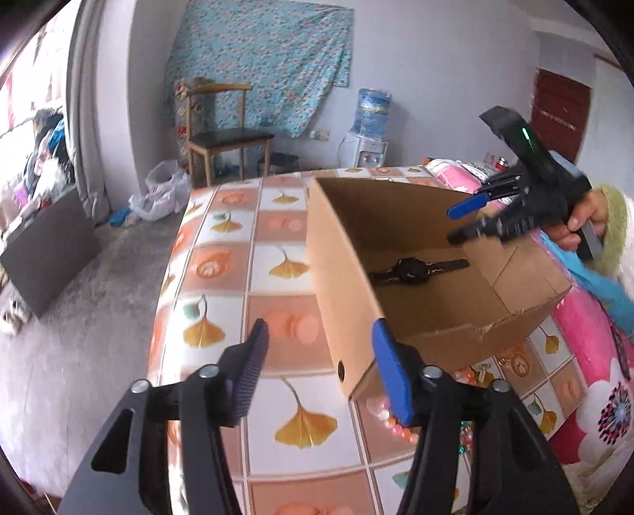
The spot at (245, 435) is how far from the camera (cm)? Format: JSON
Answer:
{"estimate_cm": 16.4}
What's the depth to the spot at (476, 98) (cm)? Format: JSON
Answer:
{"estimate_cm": 152.6}
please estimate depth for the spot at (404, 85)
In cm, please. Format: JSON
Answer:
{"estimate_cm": 146.5}
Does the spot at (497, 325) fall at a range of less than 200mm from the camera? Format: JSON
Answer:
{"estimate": true}
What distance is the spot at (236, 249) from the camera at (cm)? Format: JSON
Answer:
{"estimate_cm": 33.9}
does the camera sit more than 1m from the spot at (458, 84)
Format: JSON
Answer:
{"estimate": true}
